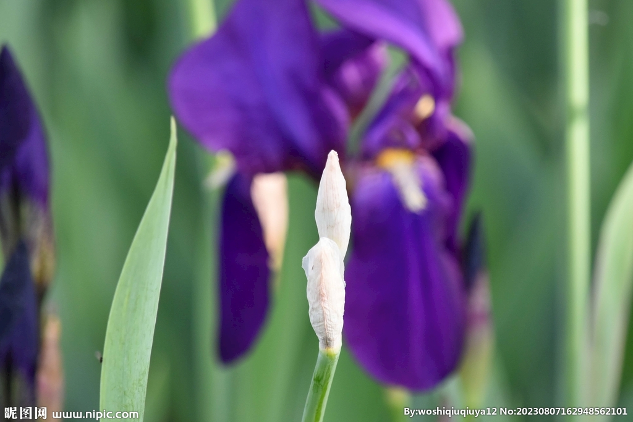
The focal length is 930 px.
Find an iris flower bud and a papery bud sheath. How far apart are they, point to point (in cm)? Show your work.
Iris flower bud: at (330, 257), depth ≈ 28.6 cm
Papery bud sheath: at (325, 291), depth ≈ 29.0 cm
Offset in the image plane ≈ 1.1 cm
Depth offset = 29.0 − 28.6 = 0.4 cm
Straight-line distance = √(offset in the image plane² + depth offset²) = √(1.1² + 0.4²) = 1.2 cm
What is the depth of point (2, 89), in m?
0.432
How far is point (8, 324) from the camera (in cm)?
41.8
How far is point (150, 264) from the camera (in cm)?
35.4
